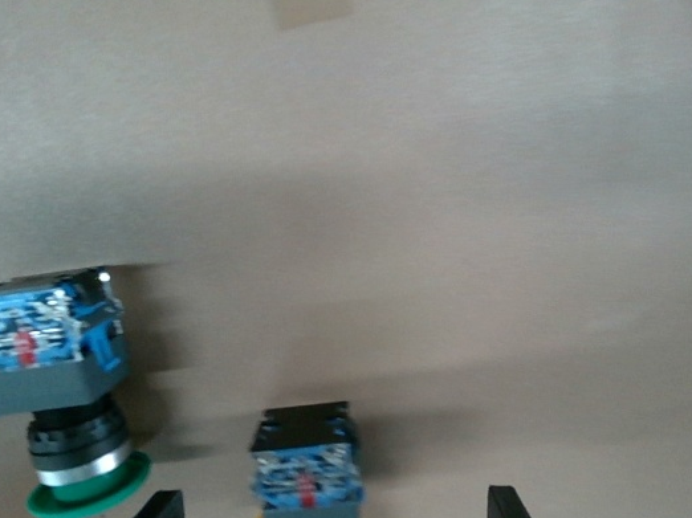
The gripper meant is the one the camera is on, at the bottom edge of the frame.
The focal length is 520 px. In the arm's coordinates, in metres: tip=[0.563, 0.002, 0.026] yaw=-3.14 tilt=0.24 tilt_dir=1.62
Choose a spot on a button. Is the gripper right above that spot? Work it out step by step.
Button: pixel (308, 492)
Spot straight below the gripper: (340, 483)
Error right in the image: about -0.011 m
Error up in the image: about -0.003 m
Image right, in the arm's axes = (cos(yaw), sin(yaw)) = (cos(-3.14), sin(-3.14)) = (-1.000, -0.002)
Image up, in the arm's axes = (-sin(yaw), cos(yaw)) = (0.002, -1.000)
Move = error right * image right + error up * image up = -0.011 * (-1.000, -0.002) + (-0.003) * (0.002, -1.000) = (0.011, 0.003) m
Goal = tip + move = (0.563, 0.002) + (0.011, 0.003) = (0.574, 0.005) m
Length of the move = sqrt(0.011^2 + 0.003^2) = 0.011 m
Lined up (within 0.02 m)? 0.011 < 0.02, so yes
